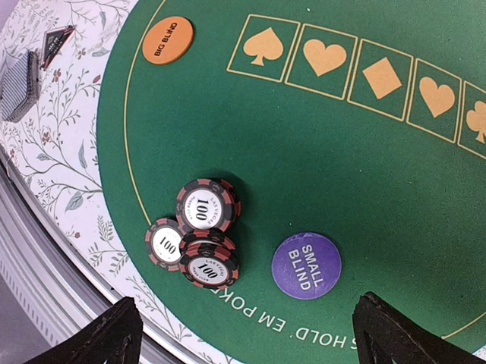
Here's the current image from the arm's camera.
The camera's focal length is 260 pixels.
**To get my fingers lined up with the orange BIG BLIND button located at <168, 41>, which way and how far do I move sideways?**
65 mm left

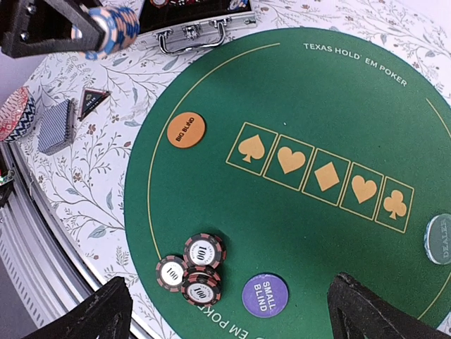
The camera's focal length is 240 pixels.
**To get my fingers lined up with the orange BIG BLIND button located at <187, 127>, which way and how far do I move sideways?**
49 mm left

